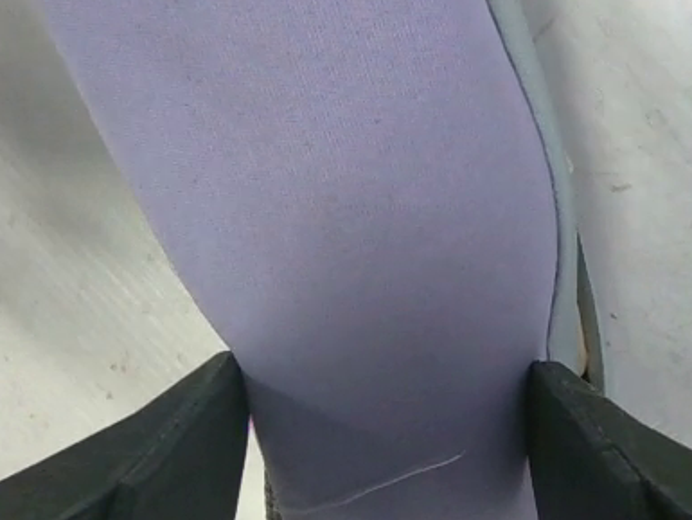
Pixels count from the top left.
In camera coordinates, the spot at pixel (x=435, y=265) has a depth of 12.6 cm.
Relative to the camera, the spot at pixel (x=168, y=204) sits at a depth of 12.6 cm.
Along the camera's viewing axis, the spot at pixel (x=67, y=168) is 22.4 cm out.
The spot at pixel (x=200, y=191) appears at a camera distance of 12.3 cm.
The image puts the spot at pixel (x=534, y=355) at a depth of 13.6 cm.
